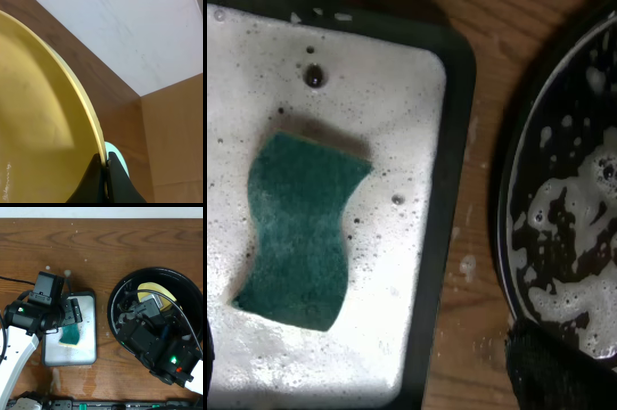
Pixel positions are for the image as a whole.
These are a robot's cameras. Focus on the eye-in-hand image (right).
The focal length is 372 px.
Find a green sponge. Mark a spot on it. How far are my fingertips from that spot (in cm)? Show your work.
Where the fingertips would meet: at (356, 337), depth ≈ 9.5 cm
Green sponge: at (304, 228), depth ≈ 22.8 cm
Ahead = object depth - fingertip depth = 22.8 - 9.5 = 13.3 cm
Right of the fingertips ≈ -3.3 cm
Down from the fingertips ≈ -2.0 cm
Distance = √(ahead² + right² + down²) = √(13.3² + (-3.3)² + (-2.0)²) = 13.8 cm
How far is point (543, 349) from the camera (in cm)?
7.8
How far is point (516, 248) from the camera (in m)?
0.285
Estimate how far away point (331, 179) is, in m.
0.229
